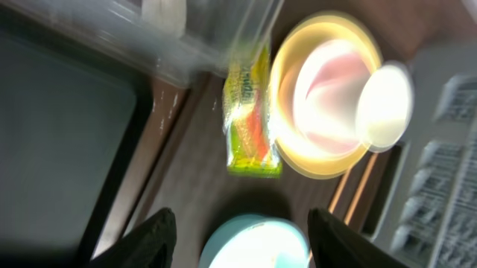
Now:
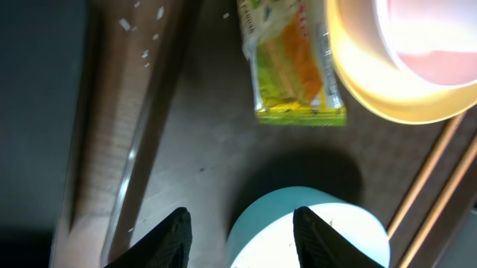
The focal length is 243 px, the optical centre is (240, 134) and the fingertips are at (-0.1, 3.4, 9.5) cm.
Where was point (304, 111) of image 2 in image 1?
[256, 168]
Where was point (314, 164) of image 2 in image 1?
[261, 202]
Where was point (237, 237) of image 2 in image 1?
[208, 252]
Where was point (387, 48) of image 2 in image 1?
[301, 131]
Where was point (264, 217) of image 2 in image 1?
[228, 234]
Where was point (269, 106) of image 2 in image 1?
[235, 164]
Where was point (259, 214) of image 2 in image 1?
[224, 233]
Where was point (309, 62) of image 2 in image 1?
[260, 137]
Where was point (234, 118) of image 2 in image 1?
[213, 169]
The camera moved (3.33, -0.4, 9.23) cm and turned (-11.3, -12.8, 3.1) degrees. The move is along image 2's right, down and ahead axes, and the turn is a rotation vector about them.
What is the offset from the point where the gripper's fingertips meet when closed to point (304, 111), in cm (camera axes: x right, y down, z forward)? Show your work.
Match in image 1: (256, 168)
Lens distortion: small, but there's too little parallax to triangulate reliably
Depth by eye ≈ 15.0 cm
Right of the camera = (x - centre x) × depth / focal length = (304 - 240) × 15.0 / 243 = 4.0 cm
Down from the camera = (y - centre y) × depth / focal length = (111 - 134) × 15.0 / 243 = -1.4 cm
Offset = (right, down, depth) - fingertips = (4.0, -1.4, 15.0) - (-0.1, 3.4, 9.5) = (4.1, -4.8, 5.5) cm
Between the fingers? no
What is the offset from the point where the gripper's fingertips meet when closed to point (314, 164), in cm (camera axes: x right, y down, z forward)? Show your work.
Match in image 1: (261, 202)
Lens distortion: small
With the camera's turn undone = (261, 202) rotated by (11.3, 12.8, -3.1) degrees = (319, 151)
Parallax in y = 151 - 164 = -13 px
Pixels from centre = 151 - 134 = 17 px
Depth = (focal length × move down - pixels from centre × move ahead) / parallax = (243 × (-0.4) - 17 × 9.23) / (-13) = (-97.2 - 156.91) / (-13) = -254.11 / (-13) = 19.5 cm
Right of the camera = (x - centre x) × depth / focal length = (314 - 240) × 19.5 / 243 = 5.9 cm
Down from the camera = (y - centre y) × depth / focal length = (164 - 134) × 19.5 / 243 = 2.4 cm
Offset = (right, down, depth) - fingertips = (5.9, 2.4, 19.5) - (-0.1, 3.4, 9.5) = (6.0, -1.0, 10.0) cm
Between the fingers? no
